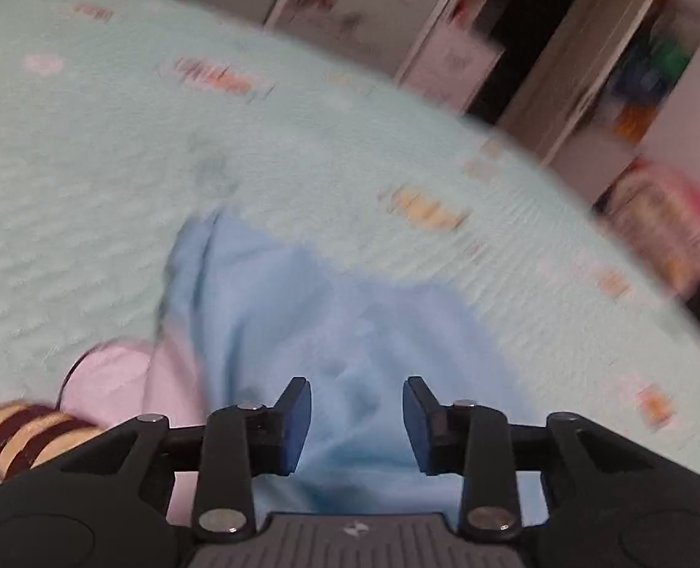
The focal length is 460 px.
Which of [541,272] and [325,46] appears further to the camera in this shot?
[325,46]

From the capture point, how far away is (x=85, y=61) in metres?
0.382

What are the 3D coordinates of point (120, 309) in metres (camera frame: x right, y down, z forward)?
(-0.106, 0.012, 0.193)

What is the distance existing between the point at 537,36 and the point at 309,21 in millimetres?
2121

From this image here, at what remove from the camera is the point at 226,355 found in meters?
0.204

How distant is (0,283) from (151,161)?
0.555 ft

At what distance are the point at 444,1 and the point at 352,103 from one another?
1.453 m

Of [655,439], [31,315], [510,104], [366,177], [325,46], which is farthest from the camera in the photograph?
[510,104]

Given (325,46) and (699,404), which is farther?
(325,46)

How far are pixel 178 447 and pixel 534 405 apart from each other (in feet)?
0.948

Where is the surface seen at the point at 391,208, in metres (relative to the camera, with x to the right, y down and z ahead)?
(0.044, -0.079, 0.473)

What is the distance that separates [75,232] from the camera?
21.1cm

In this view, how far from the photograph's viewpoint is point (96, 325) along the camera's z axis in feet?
0.585

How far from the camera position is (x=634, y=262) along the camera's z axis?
1161mm

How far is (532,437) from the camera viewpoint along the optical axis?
0.083 metres

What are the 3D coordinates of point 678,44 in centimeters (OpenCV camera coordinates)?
(191.2, -139.0, 188.3)

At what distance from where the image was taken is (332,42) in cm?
183.7

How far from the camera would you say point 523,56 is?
3.025 metres

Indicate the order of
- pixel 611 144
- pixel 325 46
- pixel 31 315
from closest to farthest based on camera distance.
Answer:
pixel 31 315 < pixel 325 46 < pixel 611 144

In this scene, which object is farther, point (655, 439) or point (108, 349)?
point (655, 439)

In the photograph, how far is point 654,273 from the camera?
1324 mm

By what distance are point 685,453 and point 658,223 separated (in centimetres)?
129.5

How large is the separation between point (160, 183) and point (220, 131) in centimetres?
14.0
